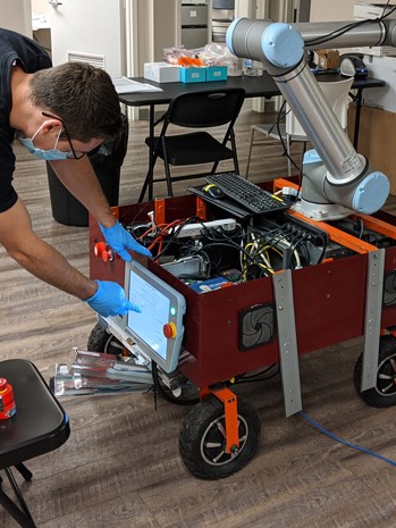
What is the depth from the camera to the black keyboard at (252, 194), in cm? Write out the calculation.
Edges: (212, 175), (277, 212)
Real size across the line of sight ≈ 27.0 cm
Size in the image = sqrt((277 - 212)^2 + (212 - 175)^2) = 75 px
Focal length ≈ 690 px
Distance from the camera = focal length * real size / size in the image = 690 * 27.0 / 75 = 248.4 cm
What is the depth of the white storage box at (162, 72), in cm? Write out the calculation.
Edges: (143, 72), (180, 72)
Real size across the line of sight ≈ 23.5 cm
Size in the image = 180 - 143 = 37 px
Distance from the camera = focal length * real size / size in the image = 690 * 23.5 / 37 = 438.2 cm
